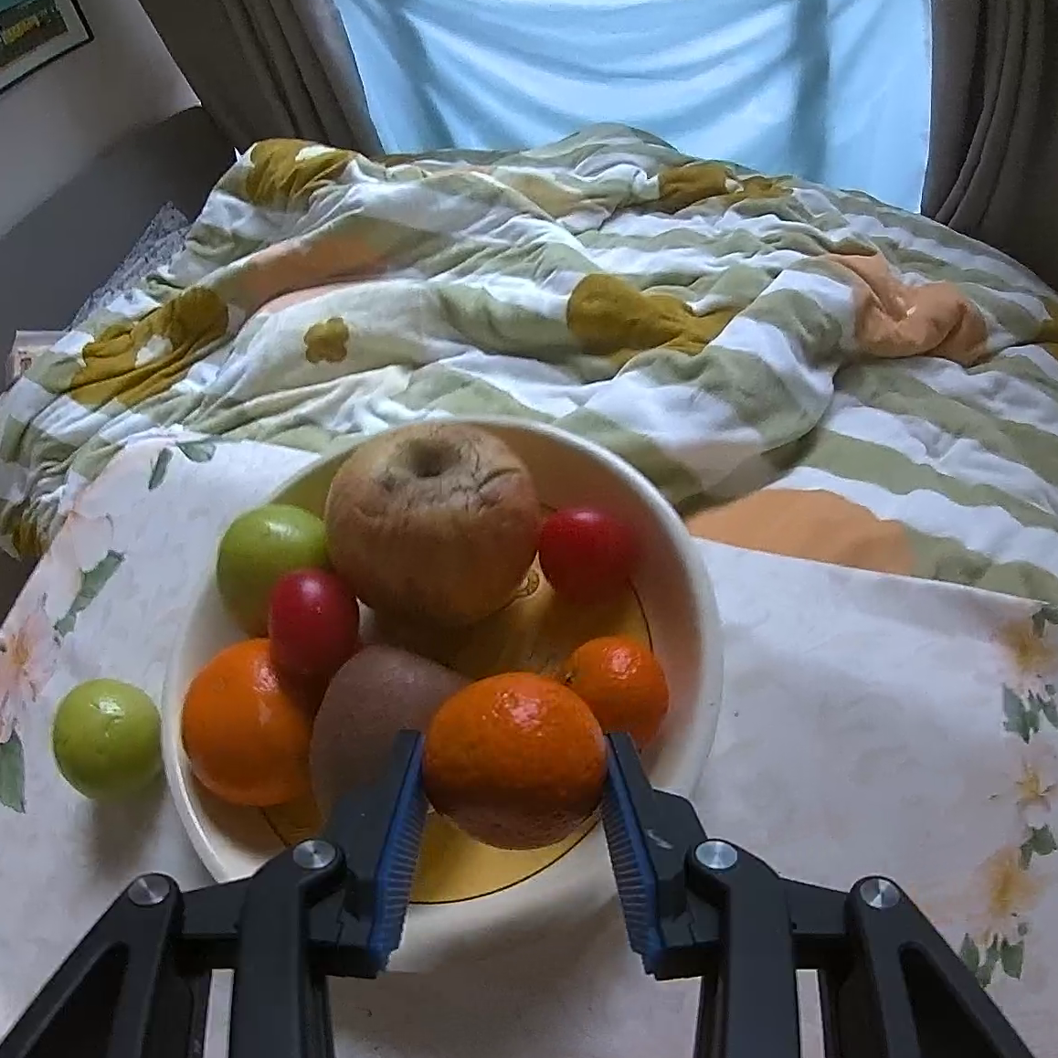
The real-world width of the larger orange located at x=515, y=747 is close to 3.4 cm.
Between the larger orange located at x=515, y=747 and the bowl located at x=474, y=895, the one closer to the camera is the larger orange.
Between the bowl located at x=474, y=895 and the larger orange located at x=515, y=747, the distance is 9.1 cm.
